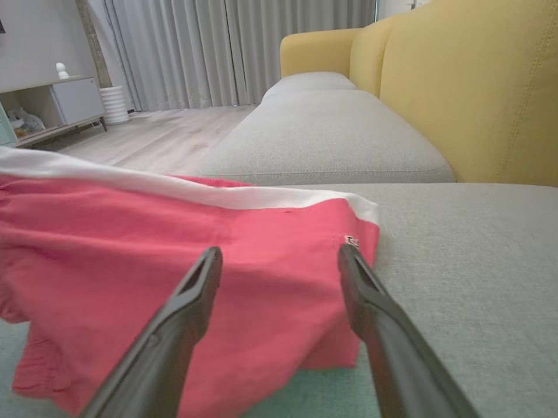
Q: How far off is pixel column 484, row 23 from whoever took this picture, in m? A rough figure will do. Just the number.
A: 0.6
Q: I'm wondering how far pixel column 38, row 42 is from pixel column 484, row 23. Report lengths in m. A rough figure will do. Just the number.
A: 3.3
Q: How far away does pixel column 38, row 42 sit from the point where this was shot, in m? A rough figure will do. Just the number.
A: 2.5
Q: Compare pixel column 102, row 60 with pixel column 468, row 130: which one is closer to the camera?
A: pixel column 468, row 130
